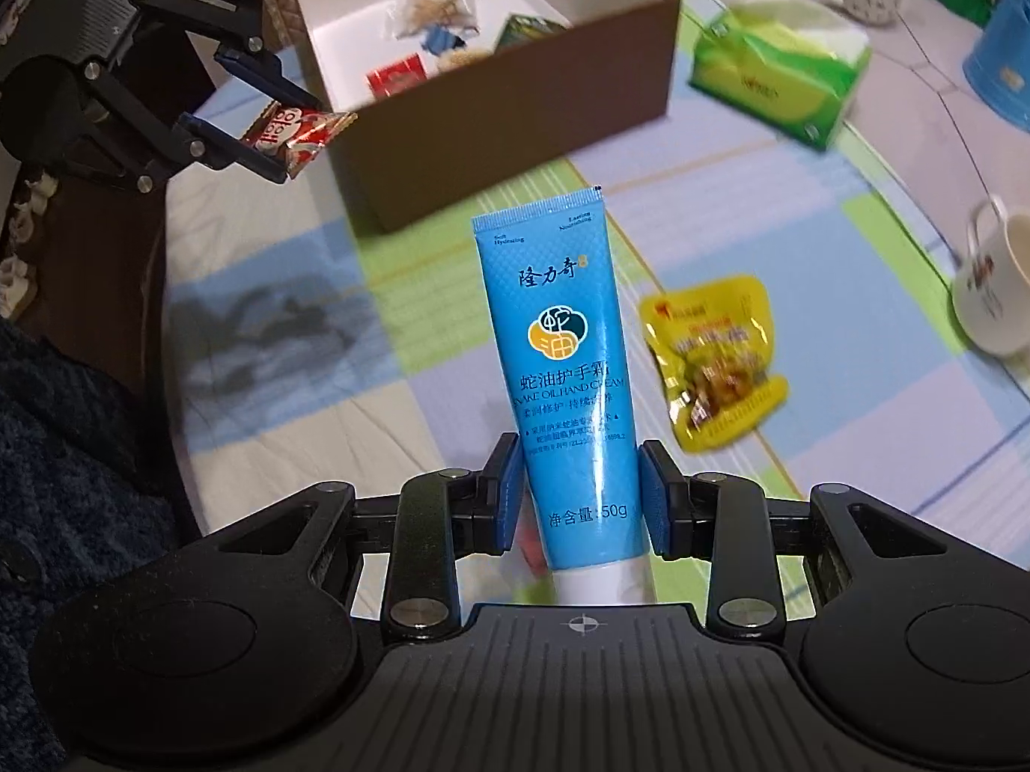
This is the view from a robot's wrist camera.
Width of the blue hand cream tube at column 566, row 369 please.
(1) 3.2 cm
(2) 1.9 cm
(1) 3.2 cm
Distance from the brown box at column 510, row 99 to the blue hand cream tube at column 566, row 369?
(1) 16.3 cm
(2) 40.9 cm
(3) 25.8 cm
(3) 25.8 cm
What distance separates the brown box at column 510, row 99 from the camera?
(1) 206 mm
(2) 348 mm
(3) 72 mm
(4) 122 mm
(2) 348 mm
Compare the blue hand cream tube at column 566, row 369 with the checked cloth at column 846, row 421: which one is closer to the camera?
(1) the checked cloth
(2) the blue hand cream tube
(2) the blue hand cream tube
